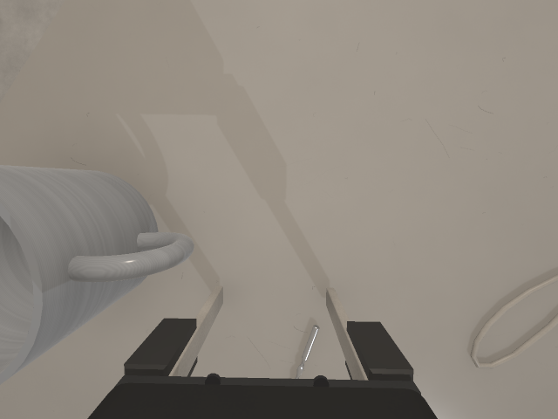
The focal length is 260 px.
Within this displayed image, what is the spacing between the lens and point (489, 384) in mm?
177

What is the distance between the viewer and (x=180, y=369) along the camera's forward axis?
9.9cm

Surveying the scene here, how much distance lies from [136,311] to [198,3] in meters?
0.196

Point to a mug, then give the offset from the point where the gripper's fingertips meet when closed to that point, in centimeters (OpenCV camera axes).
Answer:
(57, 250), offset (-7.8, -4.1, -7.5)

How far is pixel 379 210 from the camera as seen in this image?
166 millimetres

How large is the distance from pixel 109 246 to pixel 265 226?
8.4 cm

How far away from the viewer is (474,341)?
0.563ft

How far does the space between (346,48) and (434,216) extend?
0.381ft

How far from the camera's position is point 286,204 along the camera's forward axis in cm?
16.6

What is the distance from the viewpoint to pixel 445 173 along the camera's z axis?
0.163 metres

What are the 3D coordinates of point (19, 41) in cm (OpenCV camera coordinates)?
(-79.7, -51.6, 80.7)

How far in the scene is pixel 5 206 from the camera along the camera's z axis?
8.6cm

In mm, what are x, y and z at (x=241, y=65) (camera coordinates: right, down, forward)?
(-23, -87, 158)

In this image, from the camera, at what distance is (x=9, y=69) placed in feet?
2.677
